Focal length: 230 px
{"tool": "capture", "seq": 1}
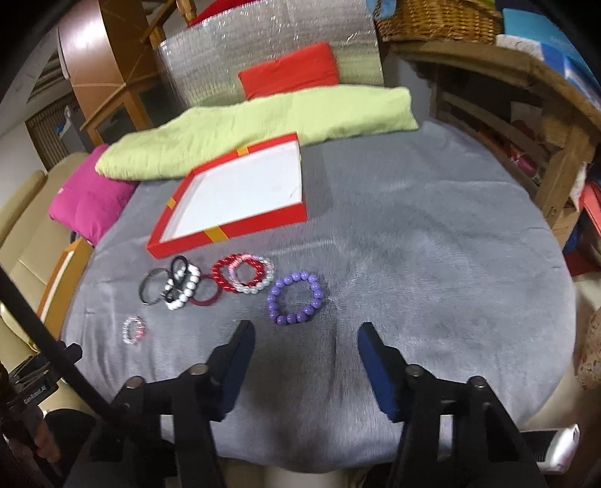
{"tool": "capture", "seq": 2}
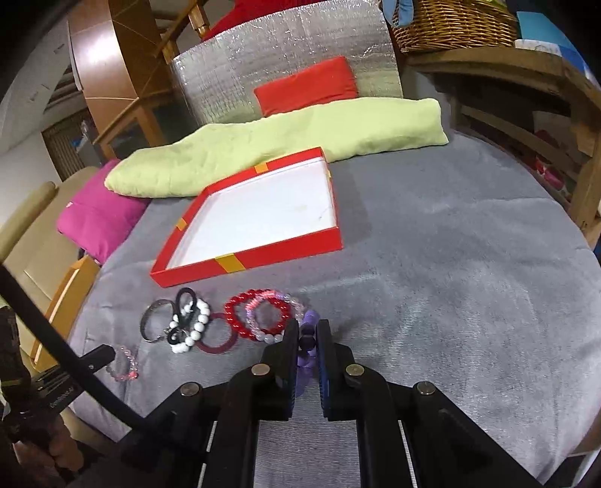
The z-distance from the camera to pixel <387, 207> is 0.277 m.
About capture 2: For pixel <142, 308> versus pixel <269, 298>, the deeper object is pixel <142, 308>.
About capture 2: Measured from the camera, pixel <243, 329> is 0.196 m away.
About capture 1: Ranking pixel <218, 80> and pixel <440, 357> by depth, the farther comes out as pixel <218, 80>.
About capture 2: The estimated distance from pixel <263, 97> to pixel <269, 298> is 0.952 m.
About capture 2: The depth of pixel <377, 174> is 0.344 m.
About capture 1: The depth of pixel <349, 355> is 0.186 m.
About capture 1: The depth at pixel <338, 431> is 0.149 m.
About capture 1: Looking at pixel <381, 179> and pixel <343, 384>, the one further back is pixel <381, 179>.
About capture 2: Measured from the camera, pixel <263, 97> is 0.786 m away.
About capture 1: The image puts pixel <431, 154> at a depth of 0.356 m.
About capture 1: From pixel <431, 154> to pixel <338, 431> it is 0.456 m.
